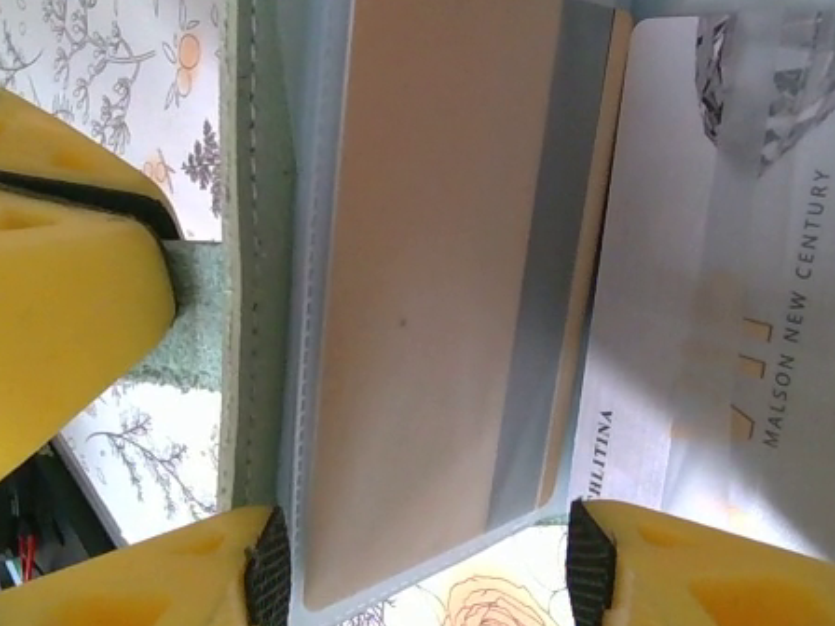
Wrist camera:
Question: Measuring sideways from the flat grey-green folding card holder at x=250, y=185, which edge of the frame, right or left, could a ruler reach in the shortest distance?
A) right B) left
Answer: B) left

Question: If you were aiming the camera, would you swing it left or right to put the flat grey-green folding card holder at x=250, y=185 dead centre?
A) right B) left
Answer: B) left

